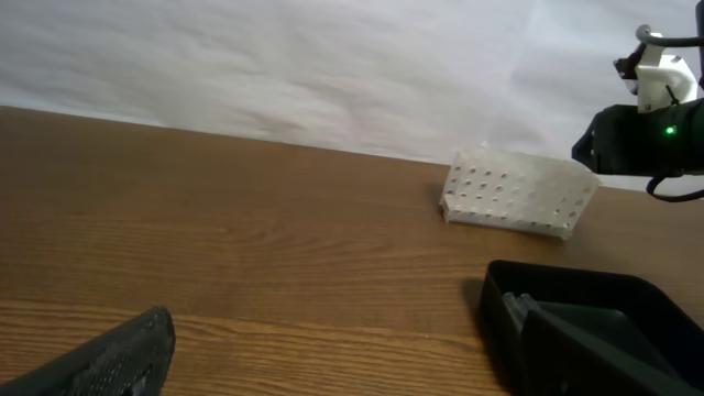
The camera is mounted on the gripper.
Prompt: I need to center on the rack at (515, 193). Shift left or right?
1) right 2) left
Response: 1

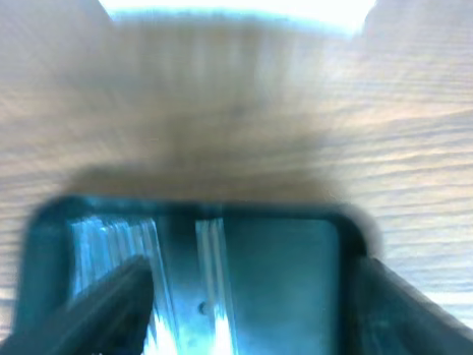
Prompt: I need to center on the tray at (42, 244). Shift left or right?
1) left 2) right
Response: 1

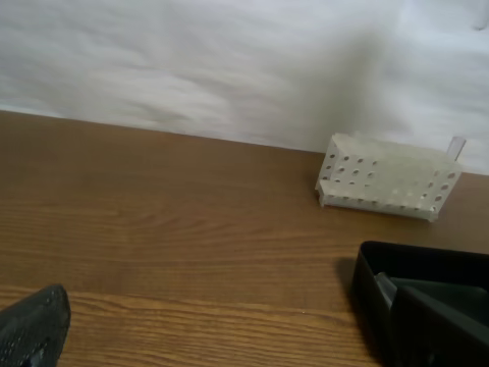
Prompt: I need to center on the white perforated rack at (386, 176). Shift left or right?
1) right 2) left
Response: 1

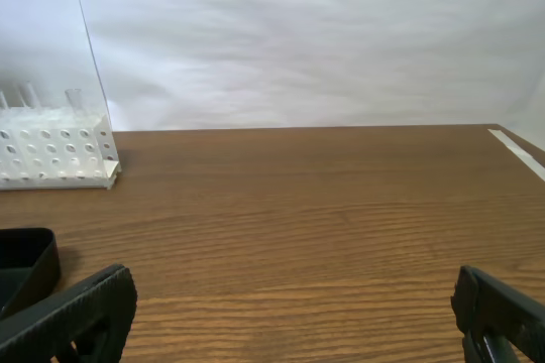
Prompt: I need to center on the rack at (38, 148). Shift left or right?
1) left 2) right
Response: 1

